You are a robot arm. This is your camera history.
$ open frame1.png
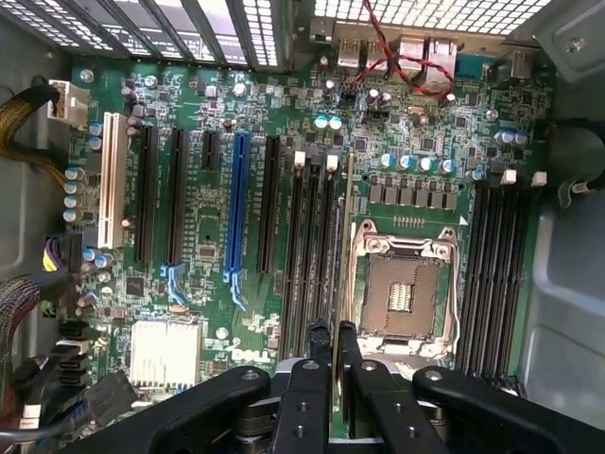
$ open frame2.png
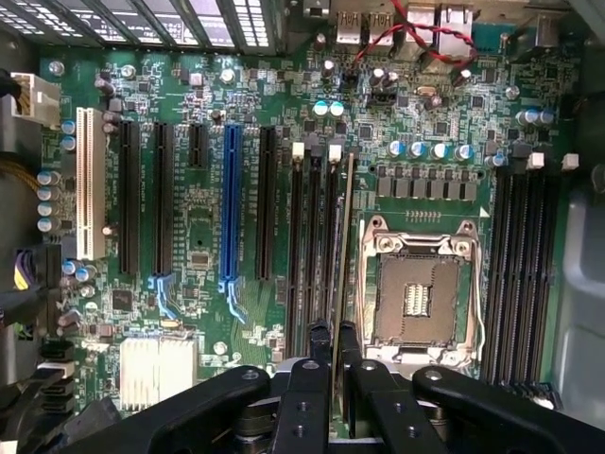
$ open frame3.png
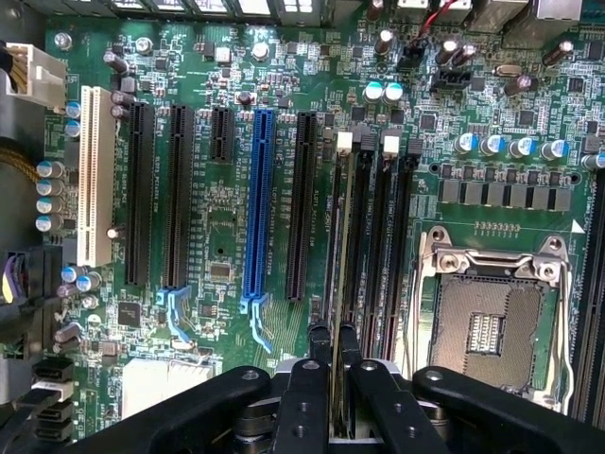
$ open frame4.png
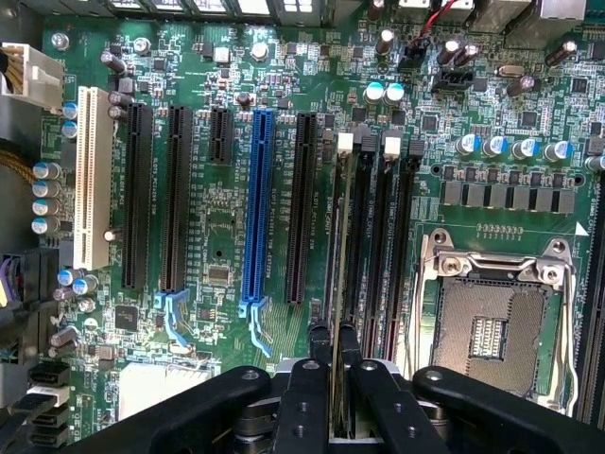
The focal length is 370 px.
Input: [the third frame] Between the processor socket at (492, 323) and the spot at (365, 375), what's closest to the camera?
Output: The spot at (365, 375)
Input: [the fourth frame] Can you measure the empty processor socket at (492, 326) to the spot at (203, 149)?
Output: About 16.6 centimeters
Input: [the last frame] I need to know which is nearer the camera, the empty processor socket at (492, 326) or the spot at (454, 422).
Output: The spot at (454, 422)
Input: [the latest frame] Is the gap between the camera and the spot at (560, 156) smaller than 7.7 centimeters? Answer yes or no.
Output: No
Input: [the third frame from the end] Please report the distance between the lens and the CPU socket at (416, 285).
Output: About 23.0 centimeters
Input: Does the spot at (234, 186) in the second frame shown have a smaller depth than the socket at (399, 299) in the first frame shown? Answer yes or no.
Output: Yes
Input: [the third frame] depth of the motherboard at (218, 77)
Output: About 18.3 centimeters
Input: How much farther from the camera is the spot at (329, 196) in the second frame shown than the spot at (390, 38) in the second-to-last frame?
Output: 5.6 centimeters
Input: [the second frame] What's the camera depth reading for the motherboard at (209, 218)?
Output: About 22.6 centimeters
